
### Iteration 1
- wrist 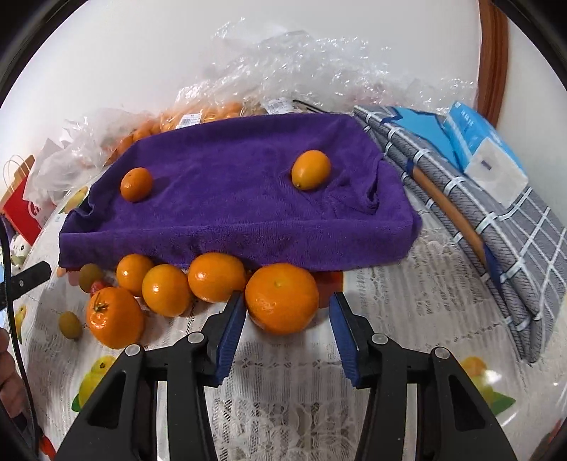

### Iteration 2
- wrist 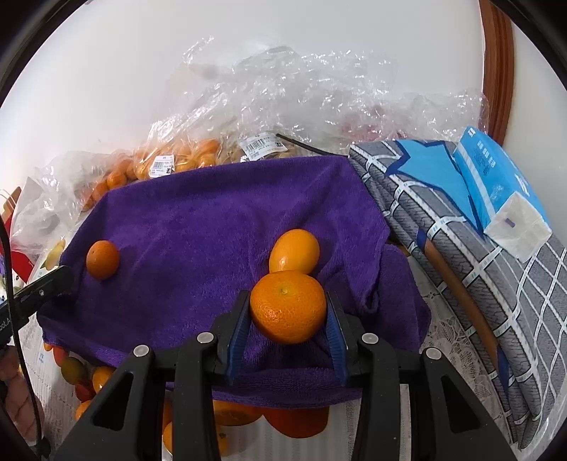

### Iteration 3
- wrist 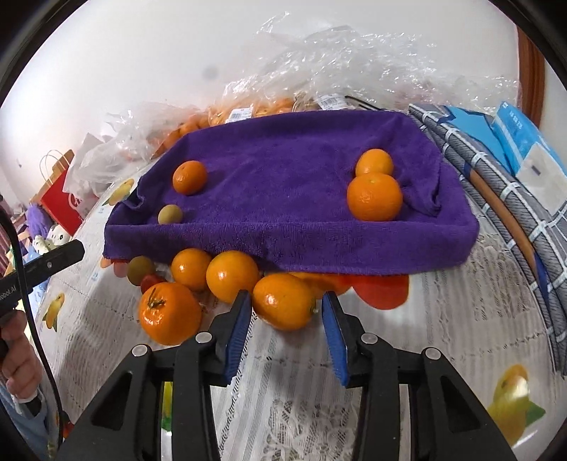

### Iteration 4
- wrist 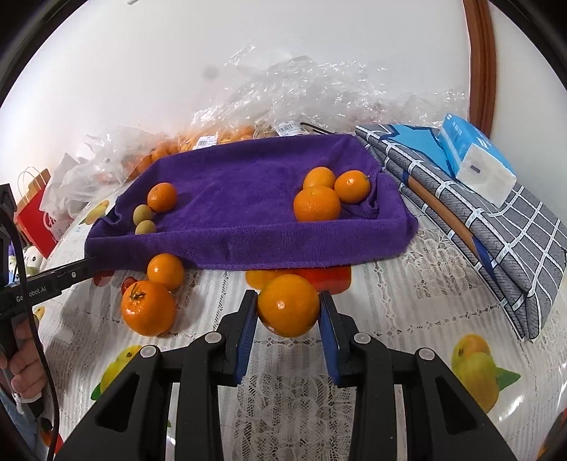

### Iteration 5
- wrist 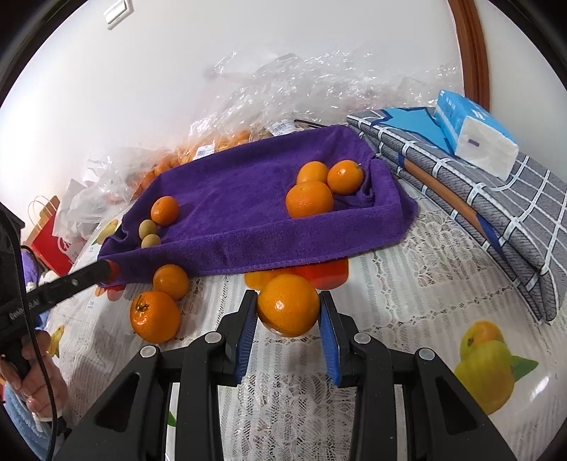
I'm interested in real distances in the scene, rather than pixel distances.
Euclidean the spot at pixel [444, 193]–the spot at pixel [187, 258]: 0.232 meters
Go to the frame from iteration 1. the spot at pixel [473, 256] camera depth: 0.129 meters
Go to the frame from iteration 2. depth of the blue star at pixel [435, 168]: 0.187 meters
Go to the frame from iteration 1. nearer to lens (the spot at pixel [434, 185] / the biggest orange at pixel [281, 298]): the biggest orange at pixel [281, 298]
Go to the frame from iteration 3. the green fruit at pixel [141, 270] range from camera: 0.151 meters
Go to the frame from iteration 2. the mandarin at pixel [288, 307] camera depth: 0.098 meters
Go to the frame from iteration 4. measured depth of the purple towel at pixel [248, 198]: 0.241 meters
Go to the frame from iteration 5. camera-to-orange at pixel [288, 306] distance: 0.097 meters
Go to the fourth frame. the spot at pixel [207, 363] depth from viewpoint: 0.063 meters
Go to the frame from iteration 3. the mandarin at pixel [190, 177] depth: 0.210 meters
